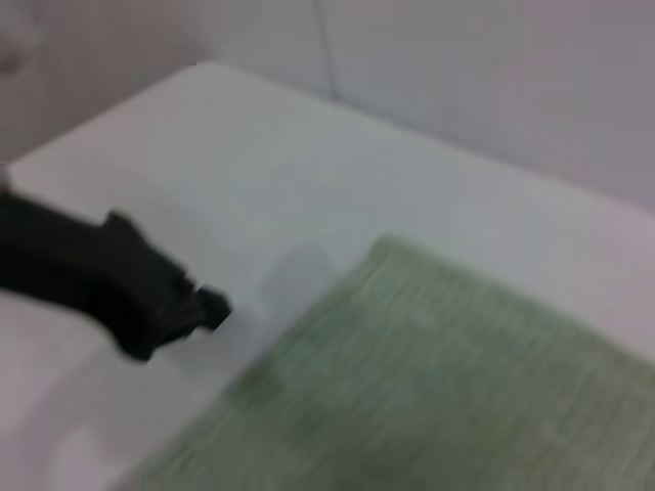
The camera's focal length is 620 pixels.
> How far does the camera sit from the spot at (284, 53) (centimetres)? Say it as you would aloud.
sixty centimetres
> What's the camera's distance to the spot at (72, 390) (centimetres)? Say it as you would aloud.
thirty-nine centimetres
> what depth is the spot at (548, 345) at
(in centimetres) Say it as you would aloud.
thirty-six centimetres
